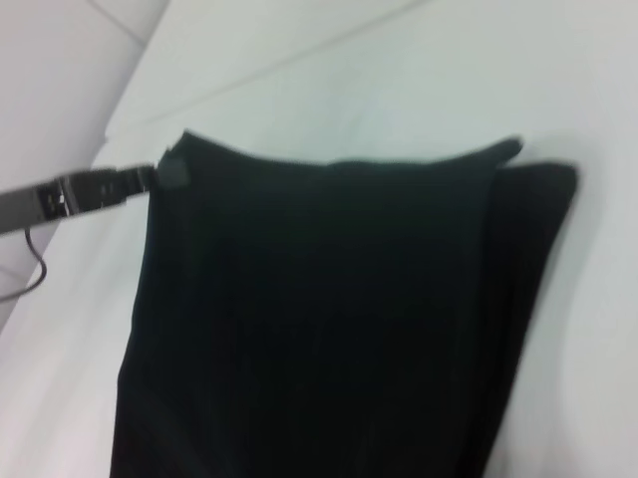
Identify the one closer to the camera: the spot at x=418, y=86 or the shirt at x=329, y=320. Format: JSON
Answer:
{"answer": "shirt at x=329, y=320"}
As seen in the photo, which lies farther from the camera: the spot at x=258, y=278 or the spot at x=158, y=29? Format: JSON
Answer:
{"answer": "spot at x=158, y=29"}
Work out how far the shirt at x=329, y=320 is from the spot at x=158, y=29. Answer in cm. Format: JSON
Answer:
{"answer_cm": 74.5}
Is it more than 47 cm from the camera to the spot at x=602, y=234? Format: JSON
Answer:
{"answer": false}
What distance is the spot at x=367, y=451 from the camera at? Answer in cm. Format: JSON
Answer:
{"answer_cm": 27.7}
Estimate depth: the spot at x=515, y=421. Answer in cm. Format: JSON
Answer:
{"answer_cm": 24.1}
